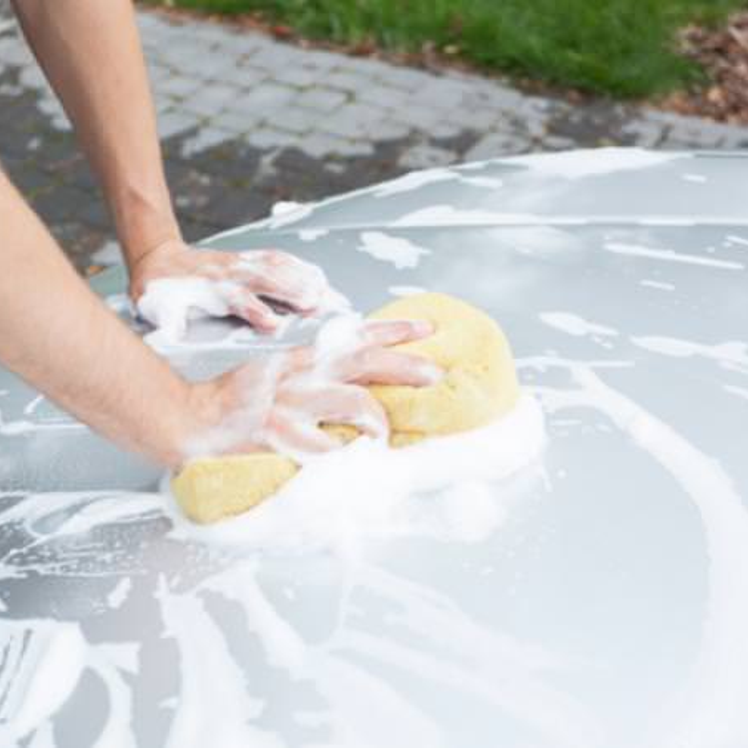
How far is the yellow sponge from where the picture was taken, in m? Tell me briefly.
1.3 metres from the camera.
How long does the yellow sponge measure from end to end, in m? Tell me briefly.
Roughly 0.2 metres at its longest.
